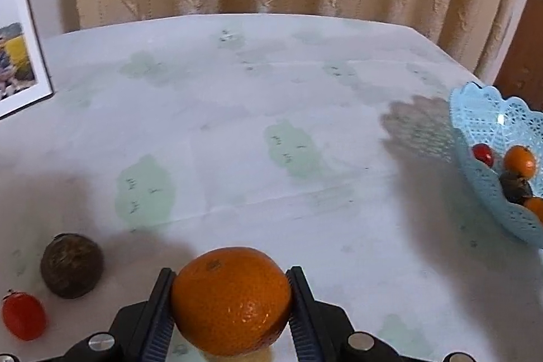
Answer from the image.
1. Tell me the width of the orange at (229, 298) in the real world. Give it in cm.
Around 3.7 centimeters.
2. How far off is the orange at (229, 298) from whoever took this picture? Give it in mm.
Around 92 millimeters.
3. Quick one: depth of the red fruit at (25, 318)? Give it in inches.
Around 6.0 inches.
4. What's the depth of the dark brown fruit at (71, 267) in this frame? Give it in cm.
Around 17.6 centimeters.
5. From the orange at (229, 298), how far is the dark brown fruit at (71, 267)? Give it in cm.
Around 12.4 centimeters.
